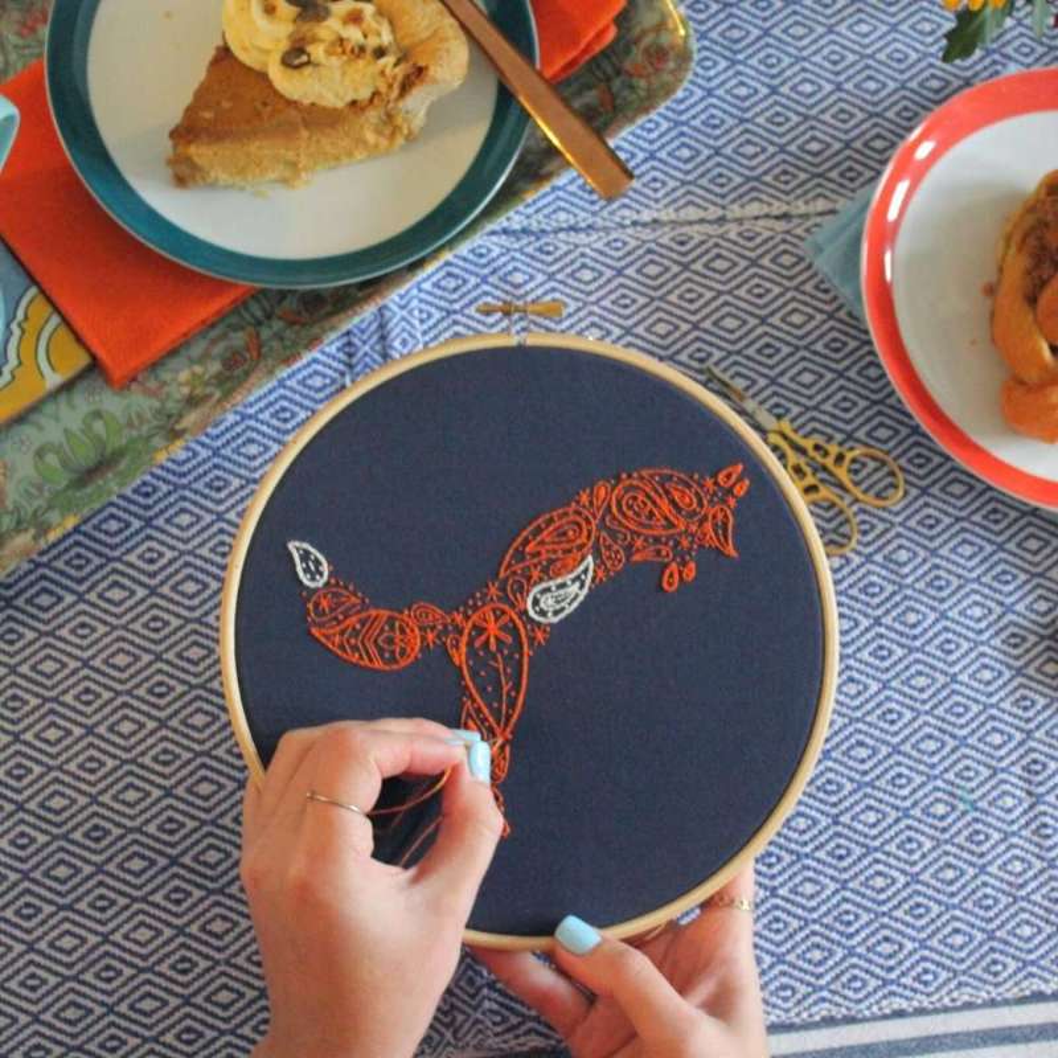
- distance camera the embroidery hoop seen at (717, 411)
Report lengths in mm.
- 658 millimeters
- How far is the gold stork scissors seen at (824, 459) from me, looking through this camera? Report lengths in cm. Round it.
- 75 centimeters
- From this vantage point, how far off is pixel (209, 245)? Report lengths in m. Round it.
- 0.67 meters
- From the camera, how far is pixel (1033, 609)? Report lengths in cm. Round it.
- 76 centimeters
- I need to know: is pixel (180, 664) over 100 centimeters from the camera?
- no
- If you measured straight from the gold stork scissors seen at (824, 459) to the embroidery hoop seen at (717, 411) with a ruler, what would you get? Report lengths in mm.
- 109 millimeters
